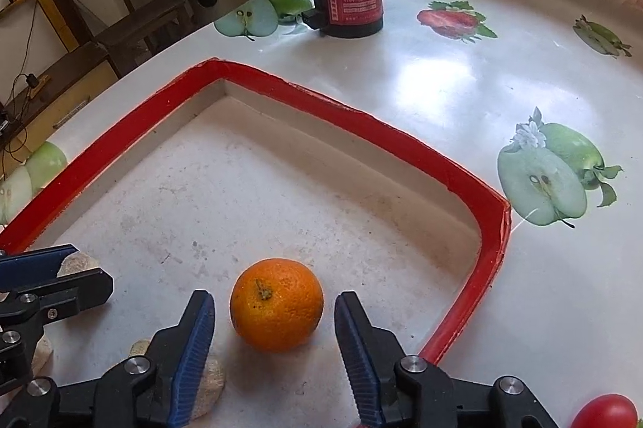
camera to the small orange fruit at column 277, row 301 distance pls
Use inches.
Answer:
I'd estimate 4.5 in.
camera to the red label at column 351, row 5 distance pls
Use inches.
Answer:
I'd estimate 8.9 in.
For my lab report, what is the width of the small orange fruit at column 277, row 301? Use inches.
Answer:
Around 1.3 in across.
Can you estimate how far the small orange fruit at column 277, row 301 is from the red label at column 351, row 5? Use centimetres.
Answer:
It comes to 22.8 cm.
